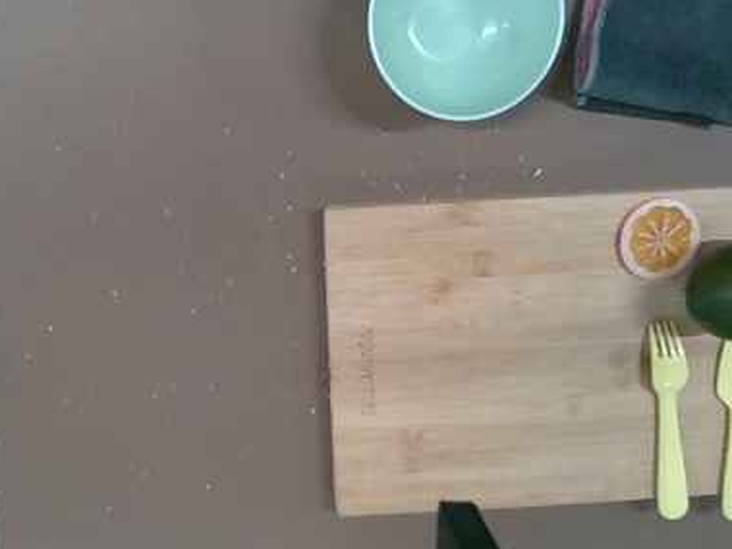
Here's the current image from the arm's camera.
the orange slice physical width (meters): 0.057
